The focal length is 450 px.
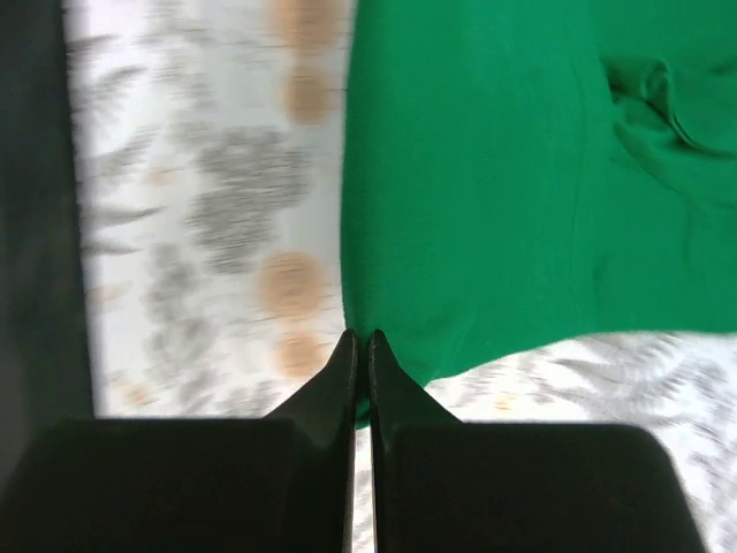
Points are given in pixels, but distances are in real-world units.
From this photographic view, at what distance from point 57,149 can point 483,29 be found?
230mm

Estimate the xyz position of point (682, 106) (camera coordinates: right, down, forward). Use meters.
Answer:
(0.174, -0.097, 0.249)

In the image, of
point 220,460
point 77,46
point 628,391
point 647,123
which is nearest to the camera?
point 220,460

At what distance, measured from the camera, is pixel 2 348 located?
0.25m

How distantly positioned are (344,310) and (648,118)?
0.20 meters

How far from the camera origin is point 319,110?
24.6 cm

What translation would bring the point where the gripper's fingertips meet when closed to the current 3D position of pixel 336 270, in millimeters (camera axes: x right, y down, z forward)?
(-17, -26, 114)

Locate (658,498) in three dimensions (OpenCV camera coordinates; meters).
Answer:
(0.020, 0.015, 0.030)

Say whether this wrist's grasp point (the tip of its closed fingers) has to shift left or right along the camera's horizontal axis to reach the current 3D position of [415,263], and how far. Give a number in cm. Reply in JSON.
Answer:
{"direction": "right", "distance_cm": 2.7}

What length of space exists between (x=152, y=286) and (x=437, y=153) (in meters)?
0.17

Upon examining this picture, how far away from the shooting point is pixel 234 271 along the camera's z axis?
256mm

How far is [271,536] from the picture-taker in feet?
0.10

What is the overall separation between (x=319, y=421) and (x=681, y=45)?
0.29 metres

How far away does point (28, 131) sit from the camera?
0.760 ft

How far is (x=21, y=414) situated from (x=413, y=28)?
0.999 ft

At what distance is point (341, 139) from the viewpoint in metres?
0.25

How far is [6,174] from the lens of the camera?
0.768ft

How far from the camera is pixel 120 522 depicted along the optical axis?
3.0 cm

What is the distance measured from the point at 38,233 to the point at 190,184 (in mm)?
85

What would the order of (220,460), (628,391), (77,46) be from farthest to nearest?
(628,391) → (77,46) → (220,460)

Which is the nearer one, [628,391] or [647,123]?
[647,123]

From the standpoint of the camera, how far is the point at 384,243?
24.7 centimetres

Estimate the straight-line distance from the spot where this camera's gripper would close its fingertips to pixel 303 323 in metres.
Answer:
0.12

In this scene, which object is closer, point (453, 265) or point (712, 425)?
point (453, 265)

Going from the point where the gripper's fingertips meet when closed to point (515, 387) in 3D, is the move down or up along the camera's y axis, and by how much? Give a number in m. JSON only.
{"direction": "down", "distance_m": 0.049}

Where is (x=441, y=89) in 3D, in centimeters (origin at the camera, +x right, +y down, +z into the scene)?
(3.8, -10.0, 23.4)
